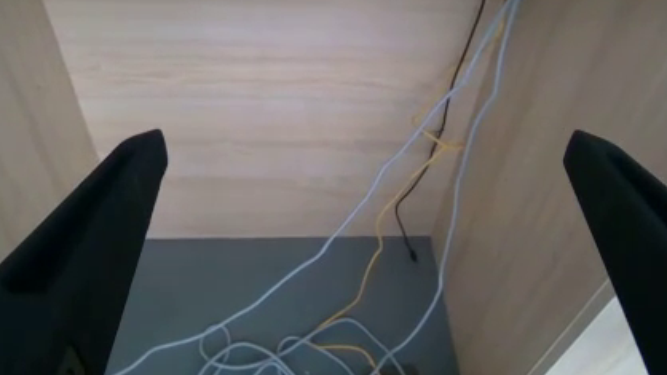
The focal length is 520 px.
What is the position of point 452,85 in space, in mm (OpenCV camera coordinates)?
(201, -169, 889)

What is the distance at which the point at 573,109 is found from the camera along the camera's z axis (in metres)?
0.63

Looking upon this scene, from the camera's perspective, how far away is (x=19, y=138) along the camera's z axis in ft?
2.26

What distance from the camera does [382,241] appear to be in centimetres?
117.0

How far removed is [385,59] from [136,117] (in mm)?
433

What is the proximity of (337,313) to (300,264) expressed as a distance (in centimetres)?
13.2

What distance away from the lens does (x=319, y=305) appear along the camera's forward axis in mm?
1079

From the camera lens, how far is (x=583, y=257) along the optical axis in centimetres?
62.2

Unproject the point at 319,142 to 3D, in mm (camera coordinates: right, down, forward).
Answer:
(-23, -80, 978)

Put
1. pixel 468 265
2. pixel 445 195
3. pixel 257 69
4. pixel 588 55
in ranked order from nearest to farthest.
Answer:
pixel 588 55 → pixel 257 69 → pixel 468 265 → pixel 445 195

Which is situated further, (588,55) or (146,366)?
(146,366)

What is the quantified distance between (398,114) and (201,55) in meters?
0.35

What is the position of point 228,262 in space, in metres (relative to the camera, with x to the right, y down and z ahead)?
(-0.217, 0.159, 1.126)

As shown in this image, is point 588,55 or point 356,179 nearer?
point 588,55

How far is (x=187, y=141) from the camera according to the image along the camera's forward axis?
3.133 feet

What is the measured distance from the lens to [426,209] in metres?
1.12

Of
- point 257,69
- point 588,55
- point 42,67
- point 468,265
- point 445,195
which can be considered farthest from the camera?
point 445,195

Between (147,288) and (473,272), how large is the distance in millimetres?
639

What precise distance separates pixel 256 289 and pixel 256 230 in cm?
13.1

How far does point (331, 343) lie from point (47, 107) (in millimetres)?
644

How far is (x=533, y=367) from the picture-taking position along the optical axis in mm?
745

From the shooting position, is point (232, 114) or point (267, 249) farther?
point (267, 249)

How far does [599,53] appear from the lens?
58.1 centimetres
